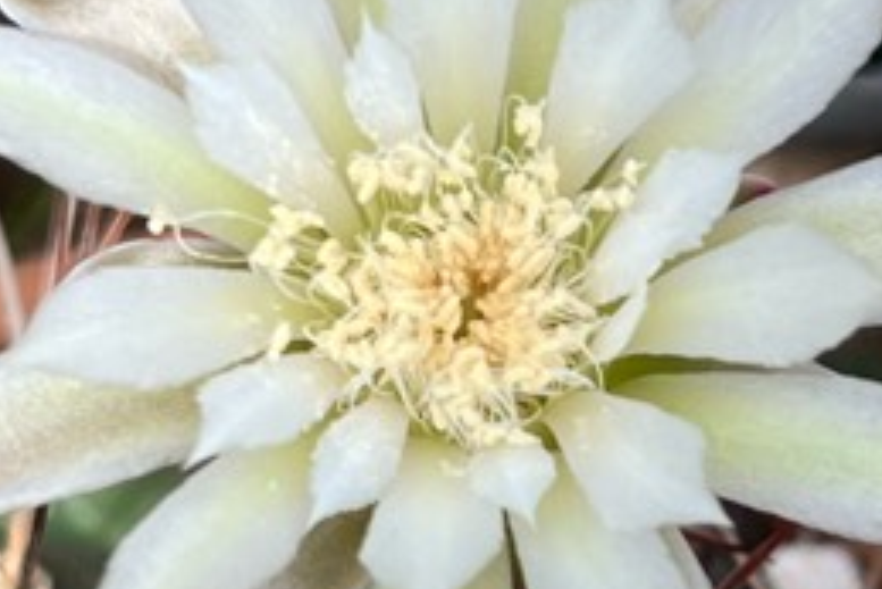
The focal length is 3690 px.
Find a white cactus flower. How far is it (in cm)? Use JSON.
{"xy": [464, 263], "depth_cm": 15.8}
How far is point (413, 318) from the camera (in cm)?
15.7
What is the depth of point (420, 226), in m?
0.160
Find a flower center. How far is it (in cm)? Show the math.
Pixel: (454, 280)
Edge pixels: (277, 338), (635, 192)
Apparent size = sqrt((635 - 277)**2 + (338 - 192)**2) = 387 px
Actual size ~ 1.7 cm
Distance = focal length * actual size / apparent size = 3690 * 1.7 / 387 = 16.2 cm
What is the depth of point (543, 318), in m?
0.158
